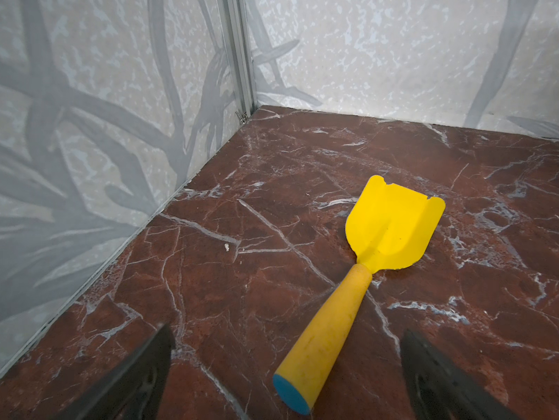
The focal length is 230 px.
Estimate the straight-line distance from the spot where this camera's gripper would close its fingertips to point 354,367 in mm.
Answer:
93

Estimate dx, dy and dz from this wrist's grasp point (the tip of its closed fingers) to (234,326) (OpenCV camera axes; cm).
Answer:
(-3.6, 3.2, 8.7)

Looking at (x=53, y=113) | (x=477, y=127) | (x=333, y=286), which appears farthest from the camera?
(x=477, y=127)

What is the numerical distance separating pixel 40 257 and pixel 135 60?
21.9cm

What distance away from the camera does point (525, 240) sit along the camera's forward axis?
20.8cm

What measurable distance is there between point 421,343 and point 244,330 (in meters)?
0.13

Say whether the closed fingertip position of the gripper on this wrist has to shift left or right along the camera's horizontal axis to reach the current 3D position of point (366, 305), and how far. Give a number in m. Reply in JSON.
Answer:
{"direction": "right", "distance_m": 0.067}

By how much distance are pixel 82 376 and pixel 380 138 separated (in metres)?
0.39

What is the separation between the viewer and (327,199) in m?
0.26

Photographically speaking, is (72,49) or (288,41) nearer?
(72,49)

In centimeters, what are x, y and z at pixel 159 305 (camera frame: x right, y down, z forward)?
(-9.9, 7.4, 19.8)

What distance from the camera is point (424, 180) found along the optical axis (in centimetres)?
27.2

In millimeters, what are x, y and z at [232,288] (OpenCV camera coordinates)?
(-39, 62, 202)

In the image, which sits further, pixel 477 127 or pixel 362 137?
pixel 477 127

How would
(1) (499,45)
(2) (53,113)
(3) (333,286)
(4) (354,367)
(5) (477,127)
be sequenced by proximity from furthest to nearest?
(5) (477,127)
(1) (499,45)
(2) (53,113)
(3) (333,286)
(4) (354,367)

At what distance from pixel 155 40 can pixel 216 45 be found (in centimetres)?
11.8

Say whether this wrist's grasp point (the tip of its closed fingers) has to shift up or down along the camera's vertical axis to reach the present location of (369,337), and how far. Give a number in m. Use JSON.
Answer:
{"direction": "down", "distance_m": 0.035}

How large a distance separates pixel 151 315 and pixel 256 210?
13.1 centimetres

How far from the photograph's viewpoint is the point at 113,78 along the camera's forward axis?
0.853ft

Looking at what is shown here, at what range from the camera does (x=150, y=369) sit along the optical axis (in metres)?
0.08

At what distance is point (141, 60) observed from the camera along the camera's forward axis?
284 mm

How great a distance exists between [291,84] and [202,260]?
352mm

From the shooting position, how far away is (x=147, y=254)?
0.769 feet

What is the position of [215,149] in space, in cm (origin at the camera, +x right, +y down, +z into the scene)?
(-11.9, -10.5, 44.4)

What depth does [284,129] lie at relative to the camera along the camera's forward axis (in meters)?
0.38

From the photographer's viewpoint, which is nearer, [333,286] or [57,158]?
[333,286]

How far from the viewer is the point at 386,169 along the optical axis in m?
0.29
